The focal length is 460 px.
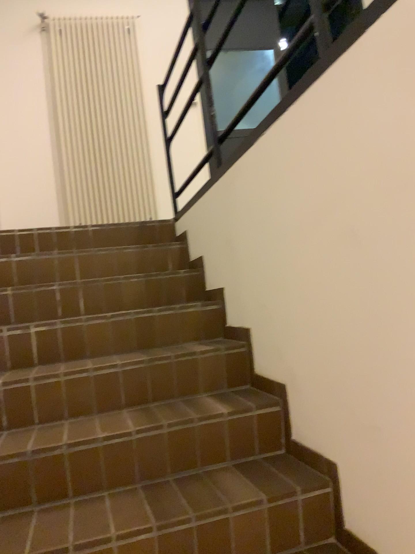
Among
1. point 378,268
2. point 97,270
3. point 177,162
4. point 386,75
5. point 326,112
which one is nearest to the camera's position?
point 386,75

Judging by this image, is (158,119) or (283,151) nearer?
(283,151)

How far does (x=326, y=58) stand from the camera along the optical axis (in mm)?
1251

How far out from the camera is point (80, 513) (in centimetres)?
129

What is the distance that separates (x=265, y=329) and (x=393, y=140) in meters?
0.94

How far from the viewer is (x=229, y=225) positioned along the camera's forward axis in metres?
2.07

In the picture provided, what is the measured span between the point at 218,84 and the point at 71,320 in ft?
10.9

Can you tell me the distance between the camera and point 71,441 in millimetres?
1445

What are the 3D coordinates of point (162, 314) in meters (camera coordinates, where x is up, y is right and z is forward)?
(-0.19, -0.20, 2.09)

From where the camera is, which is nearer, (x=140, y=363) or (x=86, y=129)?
(x=140, y=363)

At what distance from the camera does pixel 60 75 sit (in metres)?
4.09

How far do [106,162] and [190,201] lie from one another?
160cm

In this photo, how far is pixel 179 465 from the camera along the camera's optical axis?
60.0 inches

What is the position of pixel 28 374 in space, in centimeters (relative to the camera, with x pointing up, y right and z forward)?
(-38, -65, 169)

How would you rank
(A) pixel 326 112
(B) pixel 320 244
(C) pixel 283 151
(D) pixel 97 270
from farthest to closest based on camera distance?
(D) pixel 97 270 → (C) pixel 283 151 → (B) pixel 320 244 → (A) pixel 326 112

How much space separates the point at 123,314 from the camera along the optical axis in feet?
6.85

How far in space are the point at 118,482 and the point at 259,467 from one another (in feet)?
1.48

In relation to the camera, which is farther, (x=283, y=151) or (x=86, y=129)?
(x=86, y=129)

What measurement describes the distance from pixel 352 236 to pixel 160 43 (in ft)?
12.2

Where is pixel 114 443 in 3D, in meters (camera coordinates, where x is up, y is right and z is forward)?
(-0.55, -0.29, 1.46)

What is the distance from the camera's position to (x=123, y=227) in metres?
2.91

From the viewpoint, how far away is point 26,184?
13.0 feet

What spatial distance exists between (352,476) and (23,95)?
4022 mm
